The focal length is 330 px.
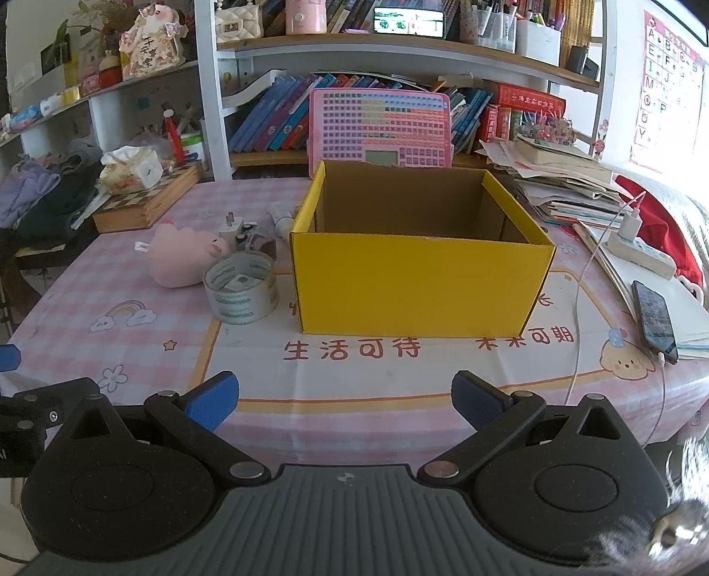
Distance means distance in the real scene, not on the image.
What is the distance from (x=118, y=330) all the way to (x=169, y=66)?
0.60 m

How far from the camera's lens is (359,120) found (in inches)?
25.73

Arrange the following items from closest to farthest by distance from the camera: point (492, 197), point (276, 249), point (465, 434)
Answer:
point (465, 434) < point (492, 197) < point (276, 249)

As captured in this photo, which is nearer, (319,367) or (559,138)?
(319,367)

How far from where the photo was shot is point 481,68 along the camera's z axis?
710 millimetres

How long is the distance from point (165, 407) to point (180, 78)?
110.9cm

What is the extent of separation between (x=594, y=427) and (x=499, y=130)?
34.51 inches

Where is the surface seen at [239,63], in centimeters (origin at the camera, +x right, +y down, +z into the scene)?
(-30.4, -67.7, 75.2)

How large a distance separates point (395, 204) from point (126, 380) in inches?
16.24

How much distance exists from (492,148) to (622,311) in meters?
0.47

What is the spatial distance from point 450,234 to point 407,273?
0.780 ft

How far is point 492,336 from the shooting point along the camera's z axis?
334 millimetres

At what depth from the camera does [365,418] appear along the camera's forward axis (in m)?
0.27

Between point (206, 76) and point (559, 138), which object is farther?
point (559, 138)

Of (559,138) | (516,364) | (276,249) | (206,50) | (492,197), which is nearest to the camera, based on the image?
(516,364)

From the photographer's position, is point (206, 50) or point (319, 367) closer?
point (319, 367)

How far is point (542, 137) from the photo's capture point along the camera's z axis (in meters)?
0.66

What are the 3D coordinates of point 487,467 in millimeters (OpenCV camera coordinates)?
(28, 34, 54)

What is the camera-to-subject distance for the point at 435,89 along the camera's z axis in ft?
2.10

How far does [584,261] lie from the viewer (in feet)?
1.50

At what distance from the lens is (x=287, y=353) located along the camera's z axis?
321mm

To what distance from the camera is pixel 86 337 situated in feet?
1.07

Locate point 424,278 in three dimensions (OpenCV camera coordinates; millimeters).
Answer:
(71, -15, 288)
